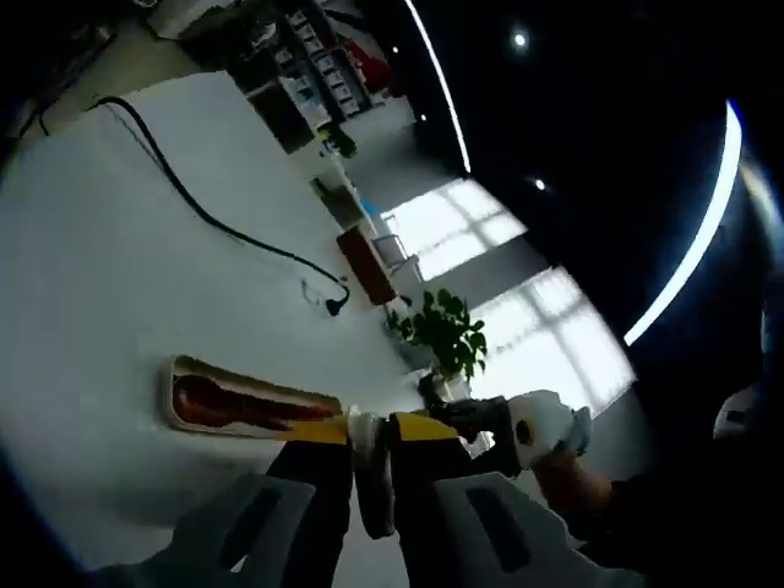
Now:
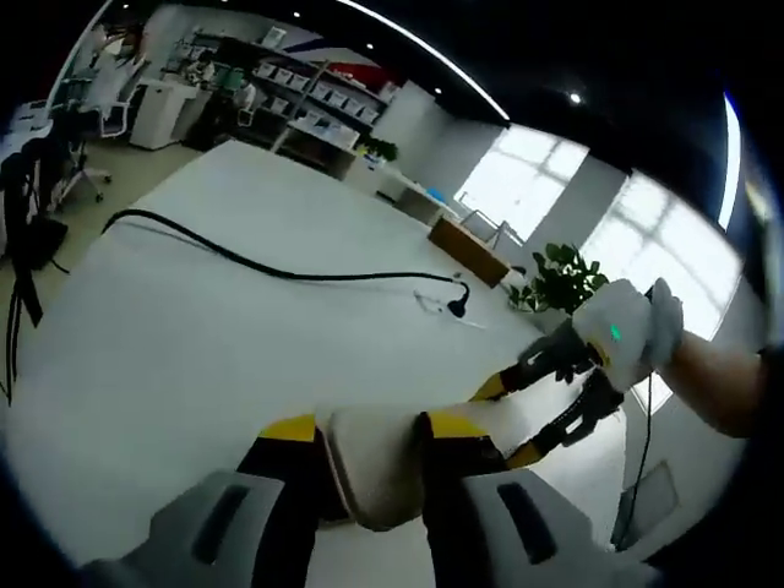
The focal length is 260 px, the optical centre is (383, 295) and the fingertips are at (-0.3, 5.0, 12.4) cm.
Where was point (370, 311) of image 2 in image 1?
[260, 281]
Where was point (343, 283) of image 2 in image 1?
[251, 247]
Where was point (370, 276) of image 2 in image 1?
[274, 249]
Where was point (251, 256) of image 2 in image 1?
[190, 191]
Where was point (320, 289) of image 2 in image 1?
[231, 245]
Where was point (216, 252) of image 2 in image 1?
[166, 174]
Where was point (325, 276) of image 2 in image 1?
[240, 234]
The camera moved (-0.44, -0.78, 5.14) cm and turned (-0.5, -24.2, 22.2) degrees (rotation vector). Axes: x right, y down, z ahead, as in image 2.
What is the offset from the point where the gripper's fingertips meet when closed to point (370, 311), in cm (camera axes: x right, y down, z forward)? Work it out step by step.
In image 1: (260, 281)
Lens distortion: too large to triangulate
Estimated depth ≈ 30.9 cm
Right of the camera = (x − centre x) × depth / focal length = (370 − 383) × 30.9 / 260 = -1.5 cm
Down from the camera = (y − centre y) × depth / focal length = (311 − 295) × 30.9 / 260 = 1.9 cm
Offset = (right, down, depth) − fingertips = (-1.5, 1.9, 30.9) − (-0.3, 5.0, 12.4) = (-1.2, -3.1, 18.5) cm
Would the fingertips close on that exact spot? no
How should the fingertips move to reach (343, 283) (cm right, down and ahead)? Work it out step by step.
In image 1: (251, 247)
Lens distortion: too large to triangulate
Estimated depth ≈ 32.4 cm
Right of the camera = (x − centre x) × depth / focal length = (343 − 383) × 32.4 / 260 = -5.0 cm
Down from the camera = (y − centre y) × depth / focal length = (283 − 295) × 32.4 / 260 = -1.5 cm
Offset = (right, down, depth) − fingertips = (-5.0, -1.5, 32.4) − (-0.3, 5.0, 12.4) = (-4.7, -6.5, 20.0) cm
Would the fingertips close on that exact spot? no
